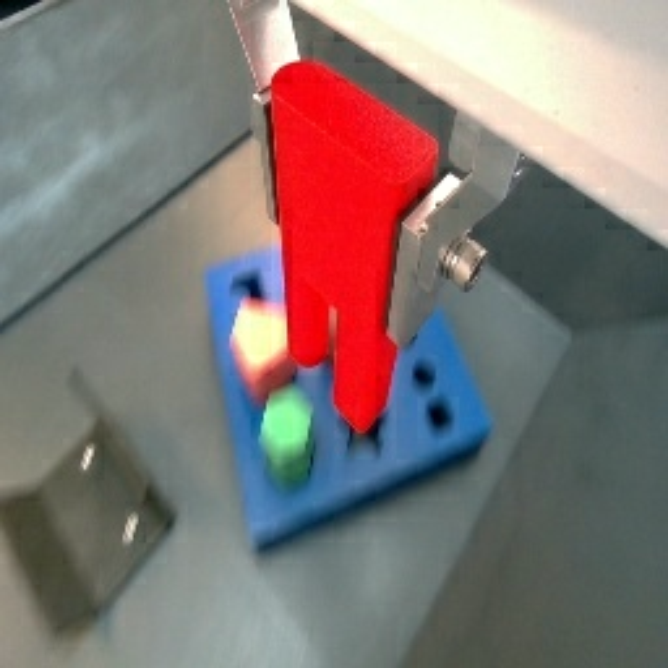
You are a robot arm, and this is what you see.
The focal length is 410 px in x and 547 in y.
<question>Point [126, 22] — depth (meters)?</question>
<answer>It's 0.533 m away.</answer>
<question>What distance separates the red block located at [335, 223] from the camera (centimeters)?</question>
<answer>That's 12.9 cm.</answer>
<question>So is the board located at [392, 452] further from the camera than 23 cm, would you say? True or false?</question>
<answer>true</answer>
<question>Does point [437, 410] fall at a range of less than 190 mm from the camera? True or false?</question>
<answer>false</answer>
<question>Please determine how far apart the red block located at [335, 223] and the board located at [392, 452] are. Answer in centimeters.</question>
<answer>~26.0 cm</answer>
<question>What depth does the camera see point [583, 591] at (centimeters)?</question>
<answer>It's roughly 28.2 cm from the lens.</answer>
